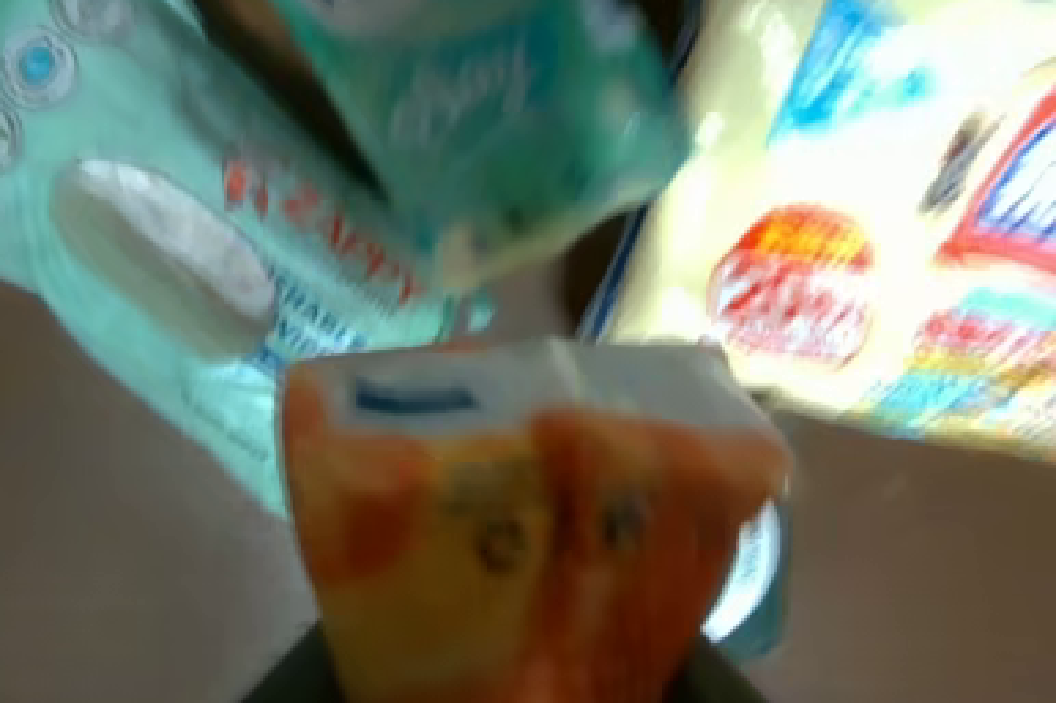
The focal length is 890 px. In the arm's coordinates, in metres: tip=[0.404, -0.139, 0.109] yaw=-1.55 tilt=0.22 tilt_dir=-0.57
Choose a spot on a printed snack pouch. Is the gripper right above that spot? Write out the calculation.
Printed snack pouch: at (532, 480)
Spot straight below the gripper: (485, 657)
Gap right in the image: about 0.002 m
Gap up in the image: about 0.029 m
Image right, in the arm's axes = (cos(yaw), sin(yaw)) = (cos(-1.55), sin(-1.55)) = (0.021, -1.000)
Image up, in the arm's axes = (-sin(yaw), cos(yaw)) = (1.000, 0.021)
Move = gap right * image right + gap up * image up = 0.002 * (0.021, -1.000) + 0.029 * (1.000, 0.021) = (0.029, -0.001) m
Target = tip + move = (0.404, -0.139) + (0.029, -0.001) = (0.433, -0.140) m
Distance to move = sqrt(0.029^2 + (-0.001)^2) = 0.029 m
Lined up (within 0.02 m)? 0.029 >= 0.02, so no
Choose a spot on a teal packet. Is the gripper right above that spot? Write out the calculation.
Teal packet: at (69, 149)
Spot straight below the gripper: (485, 657)
Gap right in the image: about -0.064 m
Gap up in the image: about 0.048 m
Image right, in the arm's axes = (cos(yaw), sin(yaw)) = (cos(-1.55), sin(-1.55)) = (0.021, -1.000)
Image up, in the arm's axes = (-sin(yaw), cos(yaw)) = (1.000, 0.021)
Move = gap right * image right + gap up * image up = -0.064 * (0.021, -1.000) + 0.048 * (1.000, 0.021) = (0.047, 0.065) m
Target = tip + move = (0.404, -0.139) + (0.047, 0.065) = (0.451, -0.074) m
Distance to move = sqrt(0.047^2 + 0.065^2) = 0.080 m
Lined up (within 0.02 m)? 0.080 >= 0.02, so no
